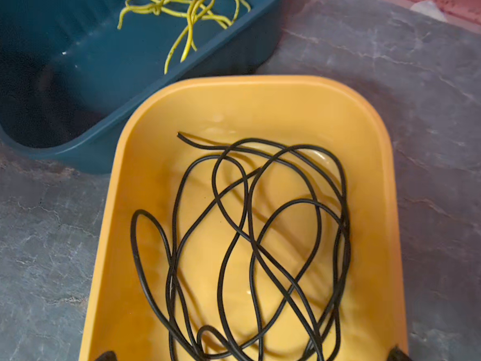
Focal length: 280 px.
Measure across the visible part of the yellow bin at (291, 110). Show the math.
Real span ≈ 16.7 cm
Opposite edges: (94, 270), (401, 270)
Span in the image = 401 - 94 = 307 px
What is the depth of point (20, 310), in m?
0.225
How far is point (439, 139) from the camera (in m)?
0.220
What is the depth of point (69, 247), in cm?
23.4
